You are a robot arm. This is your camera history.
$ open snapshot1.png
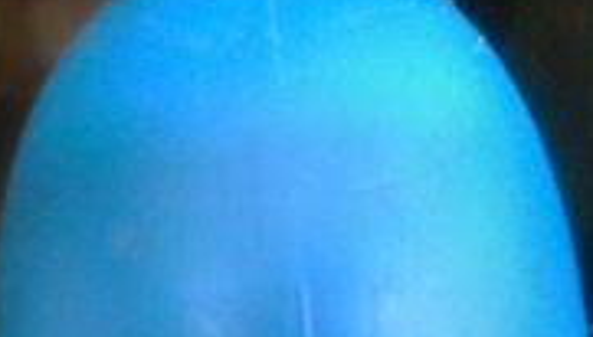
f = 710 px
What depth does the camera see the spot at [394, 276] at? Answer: 6.9 centimetres.
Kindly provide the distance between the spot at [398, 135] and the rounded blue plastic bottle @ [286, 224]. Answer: 1.5 centimetres.
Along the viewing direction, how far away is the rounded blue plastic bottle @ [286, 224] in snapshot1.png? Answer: 6.8 centimetres.
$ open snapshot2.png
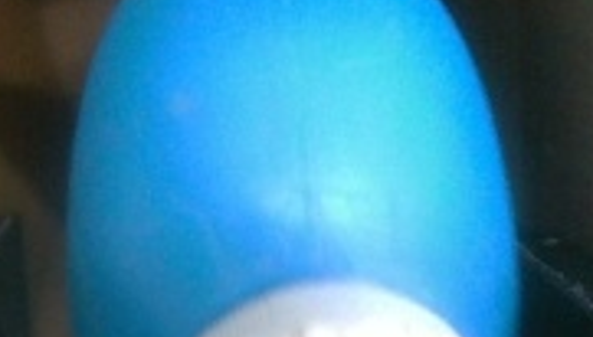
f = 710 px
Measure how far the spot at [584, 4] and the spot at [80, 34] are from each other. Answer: 16.6 centimetres.
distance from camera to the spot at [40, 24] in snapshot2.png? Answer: 21.6 centimetres.
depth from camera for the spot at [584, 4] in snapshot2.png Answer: 9.5 centimetres.
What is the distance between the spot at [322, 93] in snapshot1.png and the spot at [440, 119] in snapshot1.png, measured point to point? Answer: 1.2 centimetres.
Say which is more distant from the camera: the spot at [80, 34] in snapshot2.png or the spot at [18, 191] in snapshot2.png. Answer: The spot at [80, 34] in snapshot2.png.
